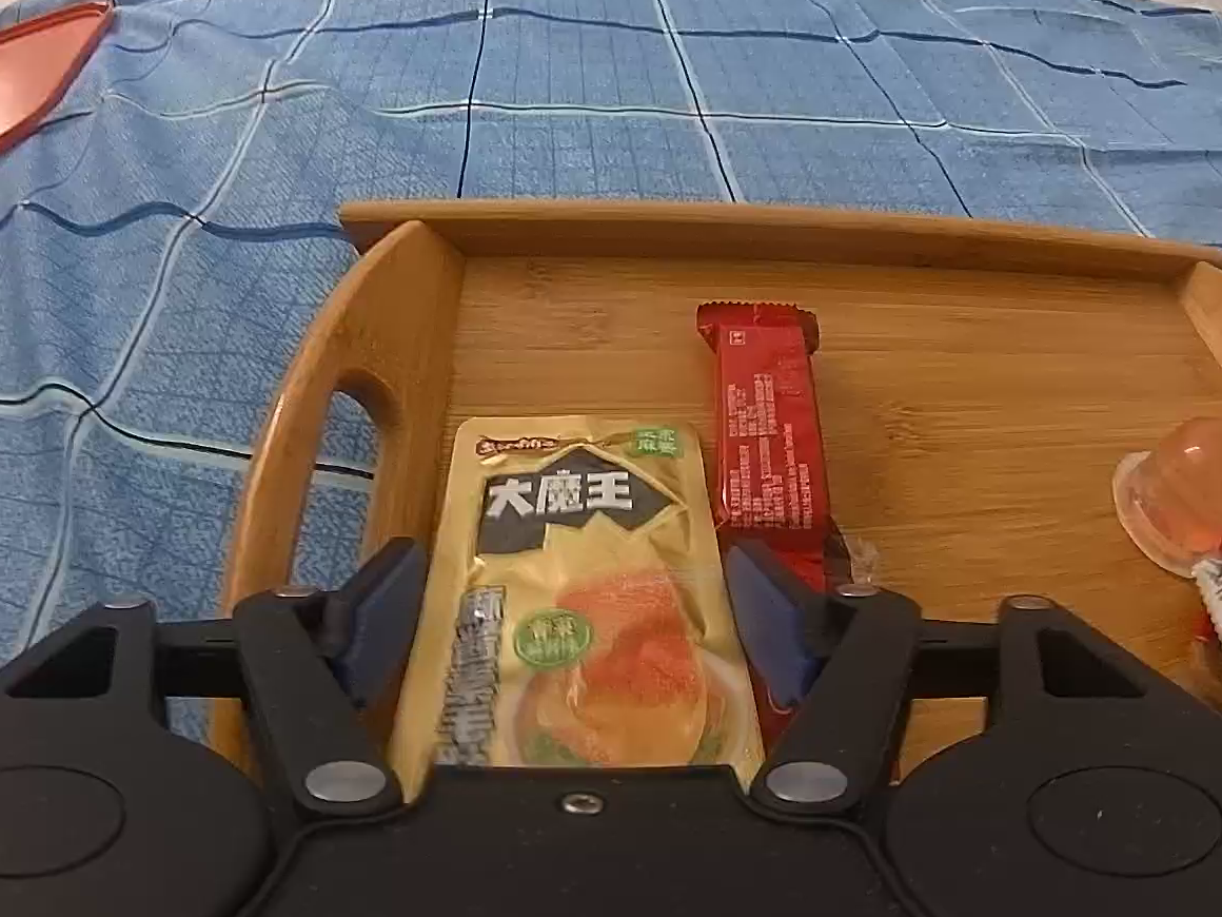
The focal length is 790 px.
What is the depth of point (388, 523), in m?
0.182
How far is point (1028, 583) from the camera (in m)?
0.181
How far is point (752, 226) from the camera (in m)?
0.260
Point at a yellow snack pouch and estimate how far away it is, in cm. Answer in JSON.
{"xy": [576, 596], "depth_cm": 17.4}
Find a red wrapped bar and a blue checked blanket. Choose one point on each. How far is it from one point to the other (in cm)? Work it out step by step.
Red wrapped bar: at (771, 437), depth ≈ 19.4 cm
Blue checked blanket: at (60, 332), depth ≈ 24.0 cm
Gap across the image ≈ 23.9 cm
Depth gap = 24.0 − 19.4 = 4.6 cm
Total distance = √(gap across the image² + depth gap²) = √(23.9² + 4.6²) = 24.3 cm
